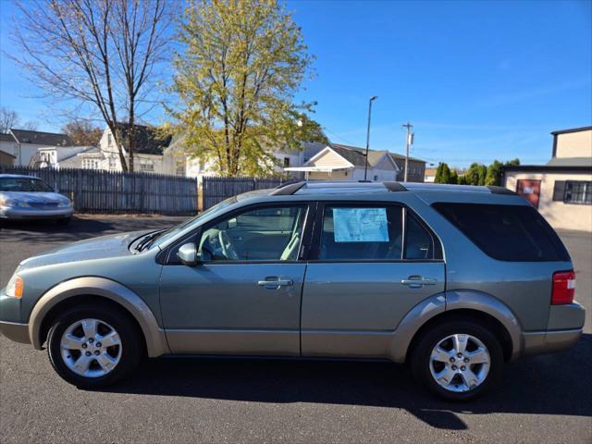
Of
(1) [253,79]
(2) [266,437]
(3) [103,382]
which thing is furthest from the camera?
(1) [253,79]

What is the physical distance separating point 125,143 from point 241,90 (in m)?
8.28

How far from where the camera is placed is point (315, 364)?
3.60 meters

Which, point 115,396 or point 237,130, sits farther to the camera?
point 237,130

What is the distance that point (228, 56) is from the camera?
1877cm

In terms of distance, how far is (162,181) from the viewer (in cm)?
1805

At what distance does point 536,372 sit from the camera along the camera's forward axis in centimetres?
356

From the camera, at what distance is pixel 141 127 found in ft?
97.8

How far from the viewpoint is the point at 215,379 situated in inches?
128

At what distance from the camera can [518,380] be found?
134 inches

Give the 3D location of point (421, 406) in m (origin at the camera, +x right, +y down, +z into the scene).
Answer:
(0.97, 1.42, 2.96)

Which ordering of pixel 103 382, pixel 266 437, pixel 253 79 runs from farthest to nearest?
pixel 253 79 > pixel 103 382 > pixel 266 437

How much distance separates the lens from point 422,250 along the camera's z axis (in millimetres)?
2996

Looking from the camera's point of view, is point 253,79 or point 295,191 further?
point 253,79

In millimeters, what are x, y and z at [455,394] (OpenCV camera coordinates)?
(1239, 1340, 2977)

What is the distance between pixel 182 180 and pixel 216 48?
6677 millimetres

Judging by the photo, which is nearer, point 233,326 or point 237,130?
point 233,326

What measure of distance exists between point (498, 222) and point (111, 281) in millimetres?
3085

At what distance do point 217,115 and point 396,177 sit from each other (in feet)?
126

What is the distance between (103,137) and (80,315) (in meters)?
44.1

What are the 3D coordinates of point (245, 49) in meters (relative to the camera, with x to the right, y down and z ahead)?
(-2.46, -8.42, 18.70)

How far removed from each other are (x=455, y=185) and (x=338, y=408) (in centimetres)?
228

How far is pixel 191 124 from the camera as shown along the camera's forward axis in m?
19.3
